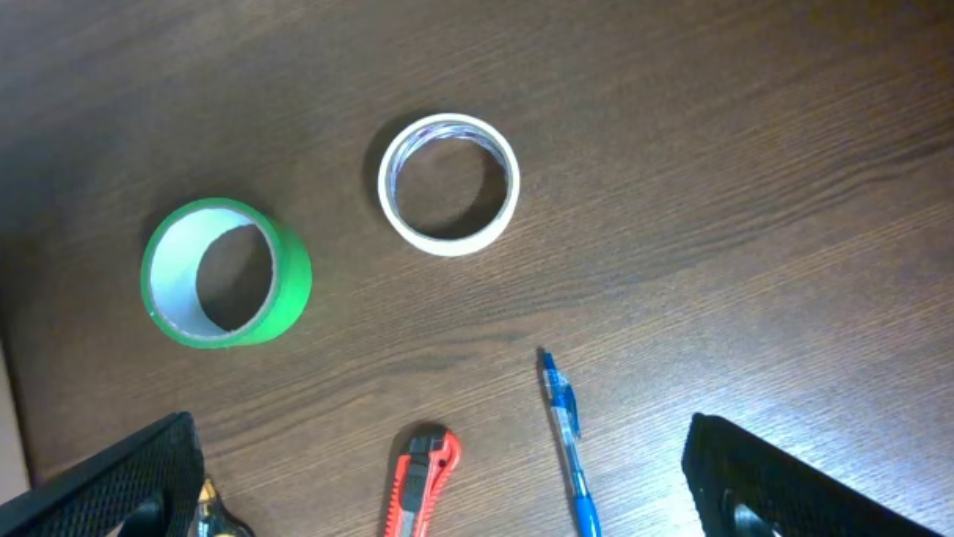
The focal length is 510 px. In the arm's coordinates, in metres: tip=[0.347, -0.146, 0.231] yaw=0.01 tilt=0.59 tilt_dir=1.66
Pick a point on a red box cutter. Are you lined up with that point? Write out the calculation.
Red box cutter: at (432, 451)
Going straight down, the gripper lands at: (467, 364)
Offset right in the picture ≈ -0.022 m
Offset up in the picture ≈ -0.052 m
Picture right, in the arm's axes = (cos(yaw), sin(yaw)) = (cos(0.01), sin(0.01)) = (1.000, 0.010)
Picture up, in the arm's axes = (-sin(yaw), cos(yaw)) = (-0.010, 1.000)
Move = offset right * picture right + offset up * picture up = -0.022 * (1.000, 0.010) + (-0.052) * (-0.010, 1.000) = (-0.021, -0.052) m
Target = tip + move = (0.347, -0.146) + (-0.021, -0.052) = (0.326, -0.198) m
Distance to move = sqrt((-0.021)^2 + (-0.052)^2) = 0.056 m
Lined up (within 0.02 m)? 0.056 >= 0.02, so no
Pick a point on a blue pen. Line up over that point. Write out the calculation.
Blue pen: at (557, 387)
Going straight down, the gripper lands at: (467, 364)
Offset right in the picture ≈ 0.058 m
Offset up in the picture ≈ -0.013 m
Picture right, in the arm's axes = (cos(yaw), sin(yaw)) = (cos(0.01), sin(0.01)) = (1.000, 0.010)
Picture up, in the arm's axes = (-sin(yaw), cos(yaw)) = (-0.010, 1.000)
Move = offset right * picture right + offset up * picture up = 0.058 * (1.000, 0.010) + (-0.013) * (-0.010, 1.000) = (0.058, -0.012) m
Target = tip + move = (0.347, -0.146) + (0.058, -0.012) = (0.405, -0.158) m
Distance to move = sqrt(0.058^2 + (-0.012)^2) = 0.059 m
Lined up to begin with (within 0.02 m)? 0.059 >= 0.02, so no
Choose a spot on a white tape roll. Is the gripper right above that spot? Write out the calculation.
White tape roll: at (446, 126)
Going straight down, the gripper lands at: (467, 364)
Offset right in the picture ≈ -0.013 m
Offset up in the picture ≈ 0.156 m
Picture right, in the arm's axes = (cos(yaw), sin(yaw)) = (cos(0.01), sin(0.01)) = (1.000, 0.010)
Picture up, in the arm's axes = (-sin(yaw), cos(yaw)) = (-0.010, 1.000)
Move = offset right * picture right + offset up * picture up = -0.013 * (1.000, 0.010) + 0.156 * (-0.010, 1.000) = (-0.015, 0.156) m
Target = tip + move = (0.347, -0.146) + (-0.015, 0.156) = (0.332, 0.010) m
Distance to move = sqrt((-0.015)^2 + 0.156^2) = 0.157 m
Lined up (within 0.02 m)? 0.157 >= 0.02, so no
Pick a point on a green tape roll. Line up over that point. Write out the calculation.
Green tape roll: at (206, 217)
Going straight down, the gripper lands at: (467, 364)
Offset right in the picture ≈ -0.163 m
Offset up in the picture ≈ 0.092 m
Picture right, in the arm's axes = (cos(yaw), sin(yaw)) = (cos(0.01), sin(0.01)) = (1.000, 0.010)
Picture up, in the arm's axes = (-sin(yaw), cos(yaw)) = (-0.010, 1.000)
Move = offset right * picture right + offset up * picture up = -0.163 * (1.000, 0.010) + 0.092 * (-0.010, 1.000) = (-0.164, 0.090) m
Target = tip + move = (0.347, -0.146) + (-0.164, 0.090) = (0.183, -0.056) m
Distance to move = sqrt((-0.164)^2 + 0.090^2) = 0.187 m
Lined up to begin with (within 0.02 m)? 0.187 >= 0.02, so no
